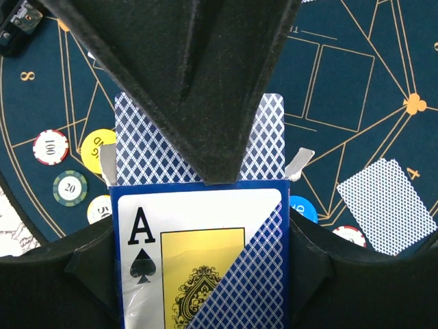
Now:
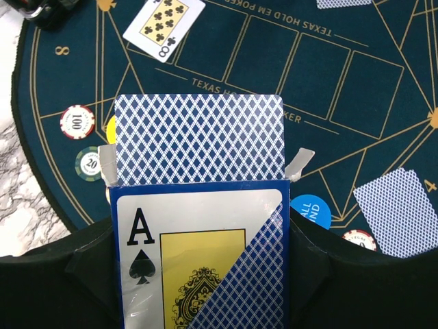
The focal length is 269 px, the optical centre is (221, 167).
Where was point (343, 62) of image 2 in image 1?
[313, 57]
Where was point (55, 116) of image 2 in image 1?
[27, 143]
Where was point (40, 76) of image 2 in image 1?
[7, 104]
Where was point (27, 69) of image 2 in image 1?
out of view
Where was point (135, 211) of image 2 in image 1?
moved
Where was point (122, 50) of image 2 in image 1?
[89, 69]
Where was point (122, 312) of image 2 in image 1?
on the gripper
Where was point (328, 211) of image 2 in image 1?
[314, 210]
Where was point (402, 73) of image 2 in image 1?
[373, 63]
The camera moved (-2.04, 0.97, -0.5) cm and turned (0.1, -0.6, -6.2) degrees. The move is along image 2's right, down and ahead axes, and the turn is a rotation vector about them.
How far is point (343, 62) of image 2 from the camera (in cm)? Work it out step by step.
Match in image 1: (313, 57)
Lens distortion: small
Corrected for the turn = (313, 57) rotated by (-0.1, 0.6, 6.2) degrees = (327, 68)
Shift in x = 327 − 343 = -16 px
Pixels from centre = 327 − 221 = 106 px
Depth = (focal length × move right − pixels from centre × move ahead) / shift = (269 × (-2.04) − 106 × (-0.5)) / (-16) = (-548.76 − (-53)) / (-16) = -495.76 / (-16) = 31.0 cm
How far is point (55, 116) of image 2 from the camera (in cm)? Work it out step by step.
Match in image 1: (27, 143)
Lens distortion: small
Corrected for the turn = (27, 143) rotated by (-0.1, 0.6, 6.2) degrees = (35, 123)
Shift in x = 35 − 55 = -20 px
Pixels from centre = 35 − 221 = -186 px
Depth = (focal length × move right − pixels from centre × move ahead) / shift = (269 × (-2.04) − (-186) × (-0.5)) / (-20) = (-548.76 − 93) / (-20) = -641.76 / (-20) = 32.1 cm
